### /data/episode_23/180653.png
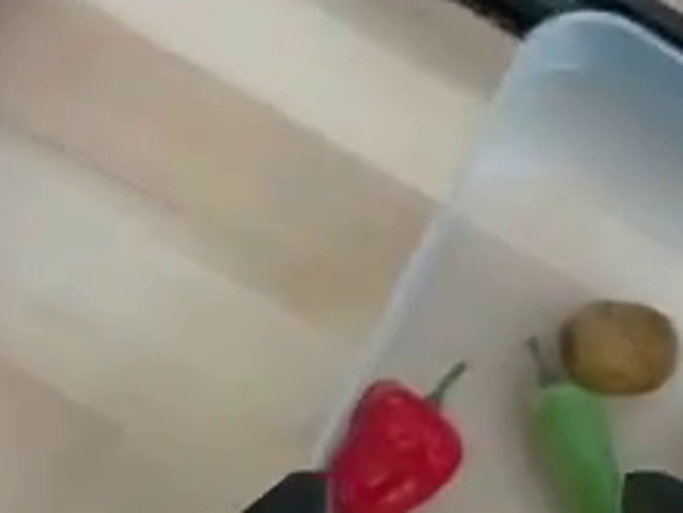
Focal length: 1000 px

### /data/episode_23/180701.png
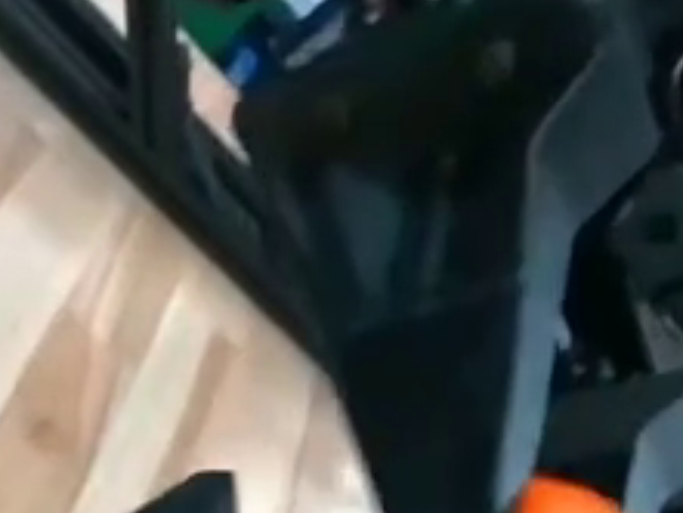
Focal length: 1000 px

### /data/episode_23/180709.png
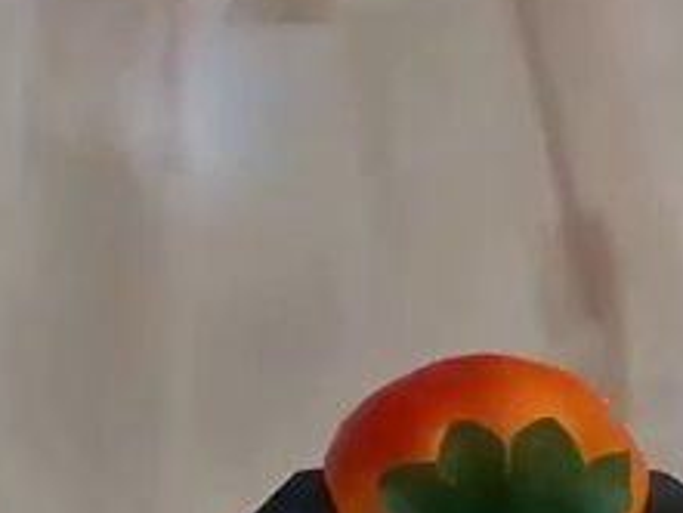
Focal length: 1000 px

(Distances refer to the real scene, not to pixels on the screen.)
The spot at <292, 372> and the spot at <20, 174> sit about 8.9 centimetres from each other.
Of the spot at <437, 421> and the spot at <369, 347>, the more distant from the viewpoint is the spot at <369, 347>.
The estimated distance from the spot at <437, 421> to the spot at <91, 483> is 15.8 centimetres.
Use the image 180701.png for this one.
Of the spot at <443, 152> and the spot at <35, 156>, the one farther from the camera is the spot at <35, 156>.
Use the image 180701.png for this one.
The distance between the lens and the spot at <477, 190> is 13.9 centimetres.
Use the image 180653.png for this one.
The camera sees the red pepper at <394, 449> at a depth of 22.6 centimetres.
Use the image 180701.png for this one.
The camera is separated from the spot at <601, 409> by 17.1 centimetres.
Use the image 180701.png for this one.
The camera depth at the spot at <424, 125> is 14.5 centimetres.
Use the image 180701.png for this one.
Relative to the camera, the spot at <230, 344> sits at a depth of 51.4 centimetres.
